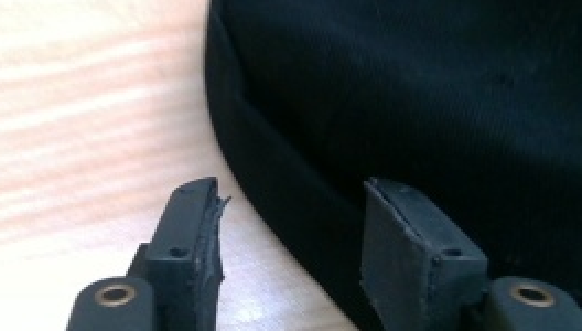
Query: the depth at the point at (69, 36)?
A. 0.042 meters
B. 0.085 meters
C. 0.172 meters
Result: C. 0.172 meters
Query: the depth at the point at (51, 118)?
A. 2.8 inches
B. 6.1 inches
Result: B. 6.1 inches
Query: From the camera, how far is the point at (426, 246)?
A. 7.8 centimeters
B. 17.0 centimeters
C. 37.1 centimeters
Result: A. 7.8 centimeters
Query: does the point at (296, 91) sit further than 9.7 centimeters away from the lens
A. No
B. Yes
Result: B. Yes
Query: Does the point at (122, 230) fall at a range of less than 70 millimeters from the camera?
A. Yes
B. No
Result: B. No
